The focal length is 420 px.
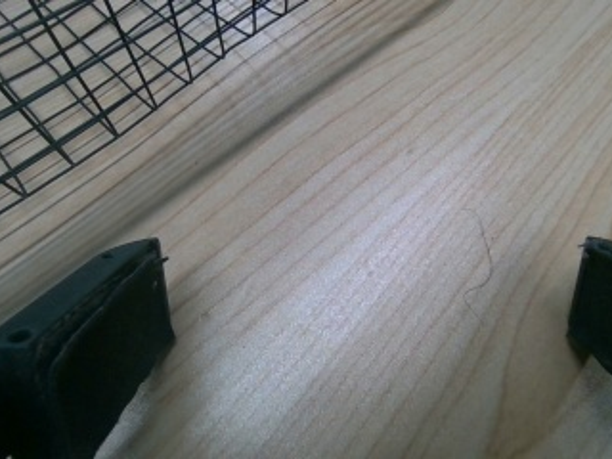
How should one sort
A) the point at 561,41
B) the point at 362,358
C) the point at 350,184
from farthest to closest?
the point at 561,41
the point at 350,184
the point at 362,358

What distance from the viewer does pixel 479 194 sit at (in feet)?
0.363

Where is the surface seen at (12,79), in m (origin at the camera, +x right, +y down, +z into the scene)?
(-0.096, -0.049, 0.140)

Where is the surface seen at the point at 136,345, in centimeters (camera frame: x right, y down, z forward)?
(-3.0, 2.0, 7.4)

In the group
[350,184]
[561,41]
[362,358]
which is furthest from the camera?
[561,41]

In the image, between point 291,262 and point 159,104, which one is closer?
point 291,262

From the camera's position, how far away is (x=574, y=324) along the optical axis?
8.7 cm

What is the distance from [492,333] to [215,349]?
0.210 feet

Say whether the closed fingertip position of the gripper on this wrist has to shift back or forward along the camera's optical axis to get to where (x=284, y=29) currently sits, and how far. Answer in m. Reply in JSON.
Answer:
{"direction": "forward", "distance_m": 0.030}

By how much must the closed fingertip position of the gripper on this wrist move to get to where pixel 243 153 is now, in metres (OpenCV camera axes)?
(-0.033, -0.029, 0.008)

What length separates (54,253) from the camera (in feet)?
0.360

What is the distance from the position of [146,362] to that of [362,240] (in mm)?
57

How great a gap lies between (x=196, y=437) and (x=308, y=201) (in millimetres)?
61

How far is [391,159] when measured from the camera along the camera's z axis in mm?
117

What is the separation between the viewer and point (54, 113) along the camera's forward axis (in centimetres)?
13.1

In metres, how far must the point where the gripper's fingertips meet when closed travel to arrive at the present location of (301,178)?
0.027

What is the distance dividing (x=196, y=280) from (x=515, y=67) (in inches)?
4.68

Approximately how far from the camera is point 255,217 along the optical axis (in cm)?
11.1

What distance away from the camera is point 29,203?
0.382ft

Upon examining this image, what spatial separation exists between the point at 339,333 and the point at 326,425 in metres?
0.020

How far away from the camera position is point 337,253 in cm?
10.5

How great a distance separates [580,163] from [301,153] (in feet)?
0.261

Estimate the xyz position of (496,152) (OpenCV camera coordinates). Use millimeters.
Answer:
(55, -22, 117)

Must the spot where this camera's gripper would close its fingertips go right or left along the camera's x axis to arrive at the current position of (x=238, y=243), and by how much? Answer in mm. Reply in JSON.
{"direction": "left", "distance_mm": 32}

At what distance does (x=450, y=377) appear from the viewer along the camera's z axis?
9.0 centimetres

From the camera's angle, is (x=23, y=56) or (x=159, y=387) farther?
(x=23, y=56)

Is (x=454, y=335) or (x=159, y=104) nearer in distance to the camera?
(x=454, y=335)
